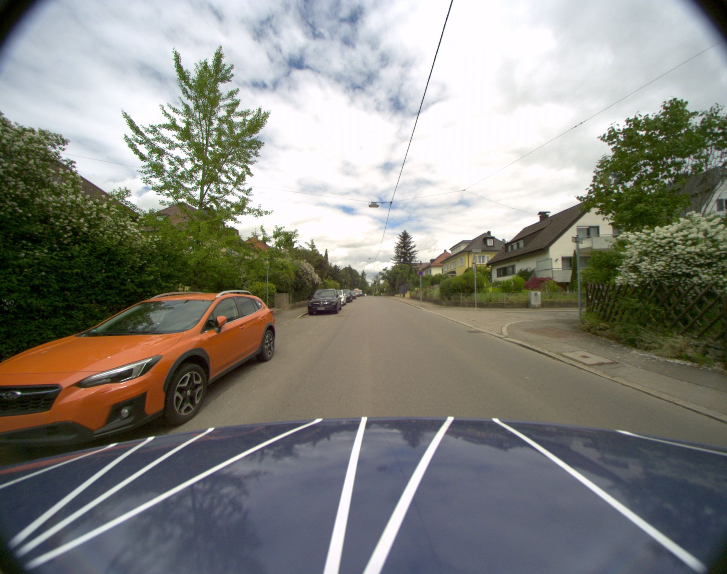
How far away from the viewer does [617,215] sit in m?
7.98

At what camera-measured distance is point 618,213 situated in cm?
725

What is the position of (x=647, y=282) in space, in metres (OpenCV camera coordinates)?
(5.82, -0.15, 5.26)

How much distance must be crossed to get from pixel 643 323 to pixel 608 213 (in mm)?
4852

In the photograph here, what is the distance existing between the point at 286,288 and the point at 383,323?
876 cm

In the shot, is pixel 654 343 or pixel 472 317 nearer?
pixel 654 343

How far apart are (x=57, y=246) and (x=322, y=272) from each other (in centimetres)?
2154

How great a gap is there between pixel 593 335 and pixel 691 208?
15.5 ft

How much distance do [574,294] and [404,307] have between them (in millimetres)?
13312

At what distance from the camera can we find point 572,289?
19941mm

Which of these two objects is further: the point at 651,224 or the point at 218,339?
the point at 651,224

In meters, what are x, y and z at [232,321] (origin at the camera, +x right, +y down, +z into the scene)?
(-2.90, 0.68, 5.57)

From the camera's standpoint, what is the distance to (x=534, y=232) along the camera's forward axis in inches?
1177

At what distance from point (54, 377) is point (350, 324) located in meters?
9.80

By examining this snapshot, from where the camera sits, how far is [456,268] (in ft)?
151

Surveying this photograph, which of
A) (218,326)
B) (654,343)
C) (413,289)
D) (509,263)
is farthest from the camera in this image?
(413,289)

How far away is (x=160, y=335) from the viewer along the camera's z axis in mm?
4641

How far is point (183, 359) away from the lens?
10.4 ft

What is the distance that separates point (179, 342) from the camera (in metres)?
3.44

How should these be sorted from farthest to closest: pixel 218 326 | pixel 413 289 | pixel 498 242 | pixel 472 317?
pixel 498 242
pixel 413 289
pixel 472 317
pixel 218 326

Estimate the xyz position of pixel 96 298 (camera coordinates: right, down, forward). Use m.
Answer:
(-5.78, 0.19, 5.51)

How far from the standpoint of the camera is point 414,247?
76424 mm

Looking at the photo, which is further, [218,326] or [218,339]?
[218,326]
